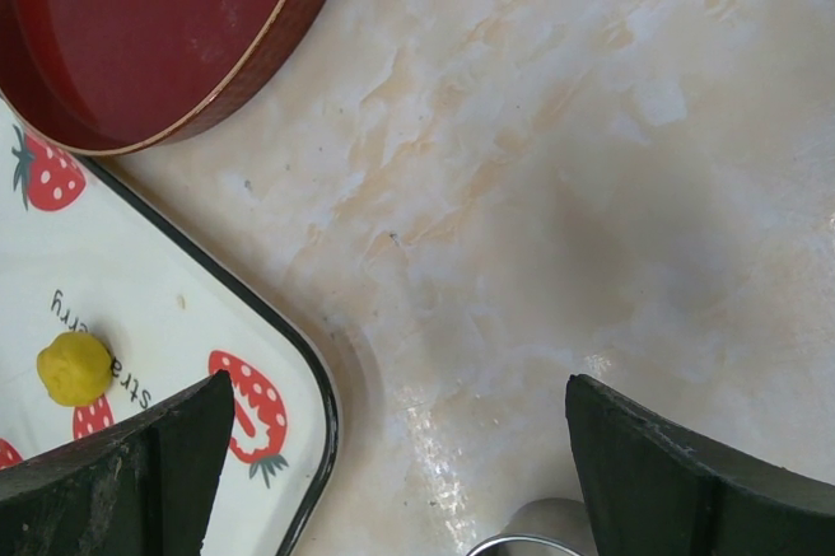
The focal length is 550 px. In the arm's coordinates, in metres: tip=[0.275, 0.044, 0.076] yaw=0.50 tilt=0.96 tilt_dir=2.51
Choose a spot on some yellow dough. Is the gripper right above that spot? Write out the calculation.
Yellow dough: pixel (74, 367)
Spot straight below the gripper: (491, 361)
Gap right in the picture ≈ -0.226 m
Gap up in the picture ≈ -0.017 m
Picture right, in the arm's axes = (cos(yaw), sin(yaw)) = (cos(0.50), sin(0.50)) = (0.878, 0.479)
Picture up, in the arm's axes = (-sin(yaw), cos(yaw)) = (-0.479, 0.878)
Move = gap right * picture right + gap up * picture up = -0.226 * (0.878, 0.479) + (-0.017) * (-0.479, 0.878) = (-0.190, -0.123) m
New position = tip + move = (0.275, 0.044) + (-0.190, -0.123) = (0.085, -0.079) m
Distance to move = sqrt((-0.190)^2 + (-0.123)^2) = 0.226 m
Lined up (within 0.02 m)? 0.226 >= 0.02, so no
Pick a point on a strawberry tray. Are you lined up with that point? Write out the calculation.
Strawberry tray: pixel (8, 230)
Spot straight below the gripper: (491, 361)
Gap right in the picture ≈ -0.343 m
Gap up in the picture ≈ 0.064 m
Picture right, in the arm's axes = (cos(yaw), sin(yaw)) = (cos(0.50), sin(0.50)) = (0.878, 0.479)
Picture up, in the arm's axes = (-sin(yaw), cos(yaw)) = (-0.479, 0.878)
Move = gap right * picture right + gap up * picture up = -0.343 * (0.878, 0.479) + 0.064 * (-0.479, 0.878) = (-0.332, -0.108) m
New position = tip + move = (0.275, 0.044) + (-0.332, -0.108) = (-0.057, -0.064) m
Distance to move = sqrt((-0.332)^2 + (-0.108)^2) = 0.349 m
Lined up (within 0.02 m)? 0.349 >= 0.02, so no
